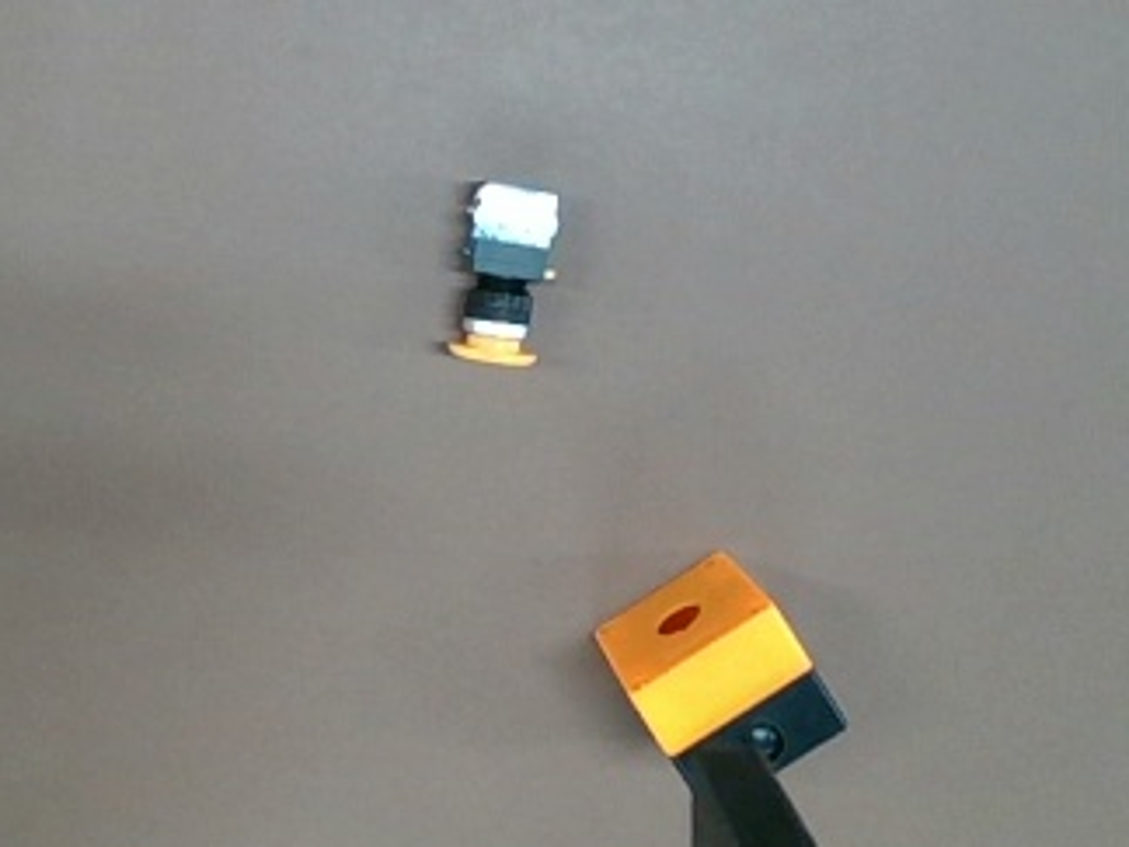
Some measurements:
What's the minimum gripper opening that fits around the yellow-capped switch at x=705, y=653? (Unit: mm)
72 millimeters
